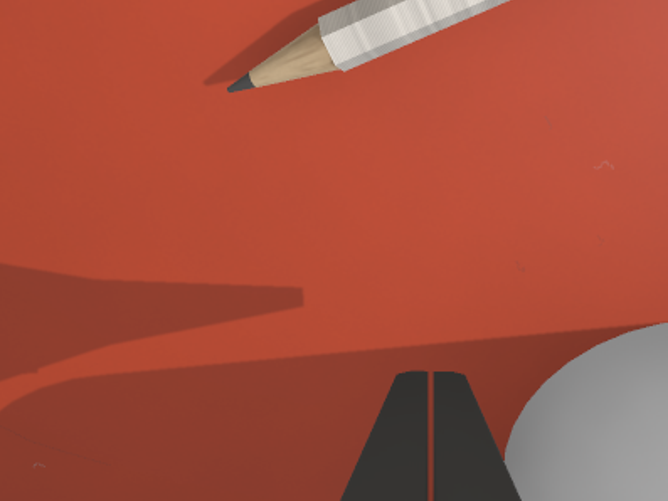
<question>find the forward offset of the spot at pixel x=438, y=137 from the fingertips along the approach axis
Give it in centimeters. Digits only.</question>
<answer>2.6</answer>
